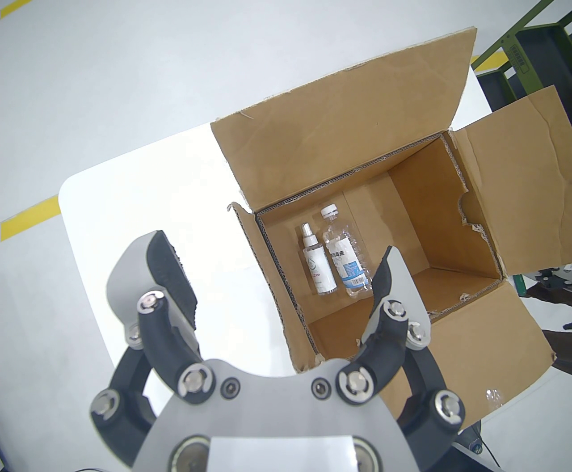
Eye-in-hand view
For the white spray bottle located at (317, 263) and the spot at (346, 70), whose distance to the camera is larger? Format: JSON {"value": "white spray bottle located at (317, 263)"}
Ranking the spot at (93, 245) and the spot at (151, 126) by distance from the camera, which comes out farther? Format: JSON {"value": "spot at (151, 126)"}
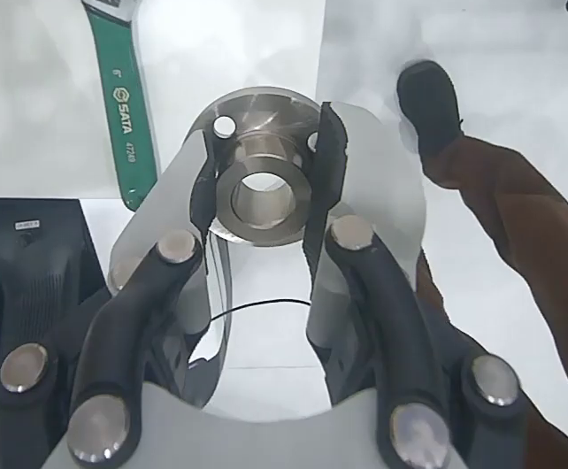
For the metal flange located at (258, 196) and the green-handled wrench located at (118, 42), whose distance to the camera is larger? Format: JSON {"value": "green-handled wrench"}
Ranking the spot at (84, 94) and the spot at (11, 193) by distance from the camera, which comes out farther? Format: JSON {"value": "spot at (11, 193)"}
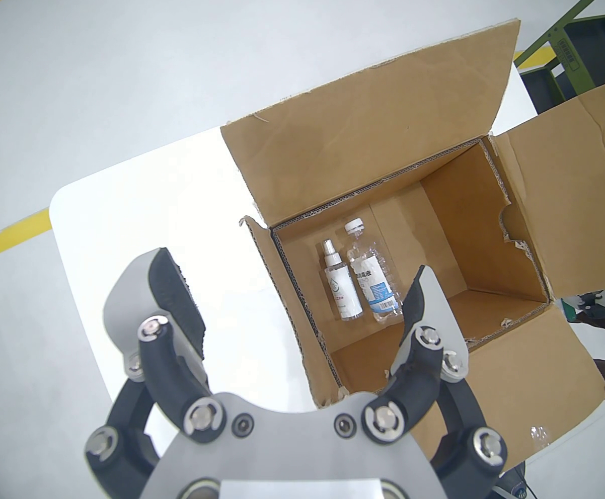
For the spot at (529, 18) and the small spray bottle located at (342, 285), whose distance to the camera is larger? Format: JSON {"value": "spot at (529, 18)"}
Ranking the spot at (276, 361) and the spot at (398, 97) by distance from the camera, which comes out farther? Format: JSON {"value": "spot at (276, 361)"}
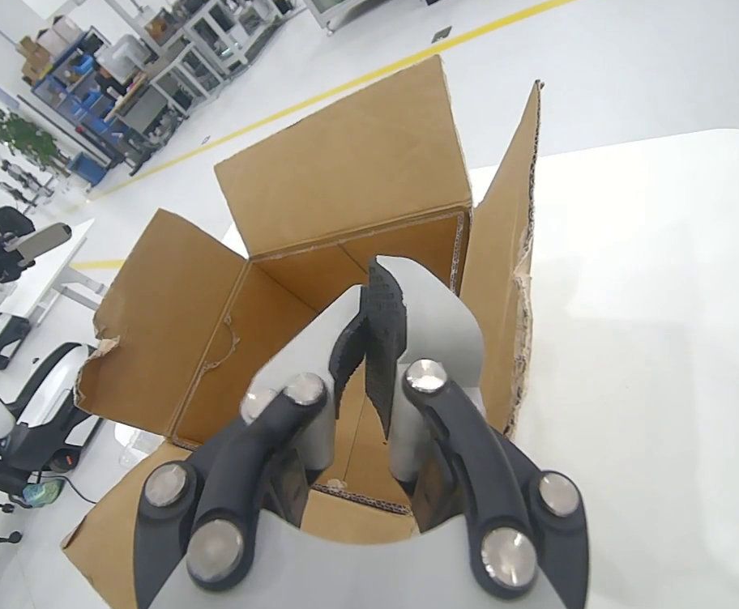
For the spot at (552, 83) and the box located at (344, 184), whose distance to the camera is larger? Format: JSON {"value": "spot at (552, 83)"}
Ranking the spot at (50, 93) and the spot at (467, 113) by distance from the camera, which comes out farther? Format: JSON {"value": "spot at (50, 93)"}
